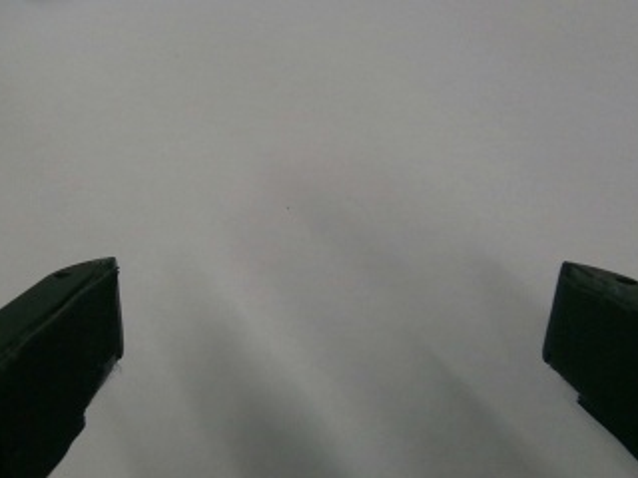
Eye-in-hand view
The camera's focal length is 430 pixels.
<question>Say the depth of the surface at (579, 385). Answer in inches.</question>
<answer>The surface at (579, 385) lies at roughly 3.3 inches from the camera.</answer>
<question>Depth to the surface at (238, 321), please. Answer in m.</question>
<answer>In camera coordinates, the surface at (238, 321) has a depth of 0.134 meters.</answer>
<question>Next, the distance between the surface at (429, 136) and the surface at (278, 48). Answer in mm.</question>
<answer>The surface at (429, 136) and the surface at (278, 48) are 96 millimeters apart.</answer>
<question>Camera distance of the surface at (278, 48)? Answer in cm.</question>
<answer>The range from the camera to the surface at (278, 48) is 22.0 centimeters.</answer>
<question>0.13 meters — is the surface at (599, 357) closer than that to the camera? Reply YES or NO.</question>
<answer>YES</answer>
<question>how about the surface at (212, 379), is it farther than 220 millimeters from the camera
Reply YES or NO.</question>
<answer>NO</answer>
